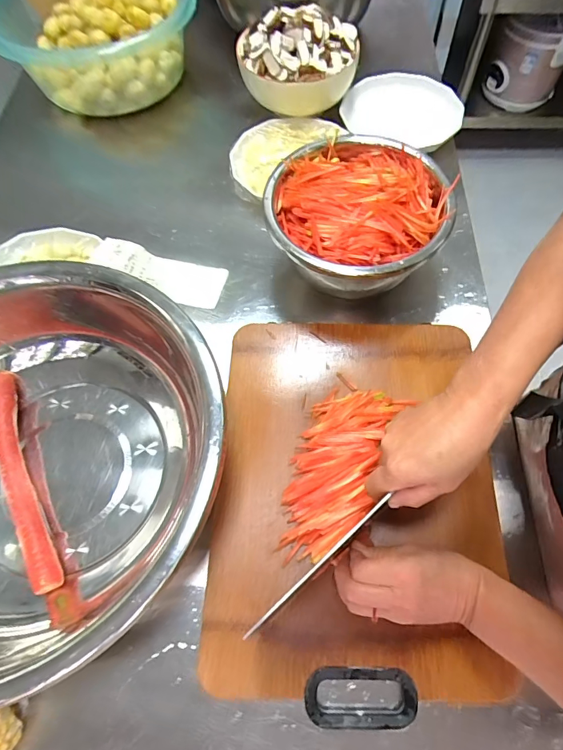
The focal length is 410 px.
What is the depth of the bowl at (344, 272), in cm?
52.4
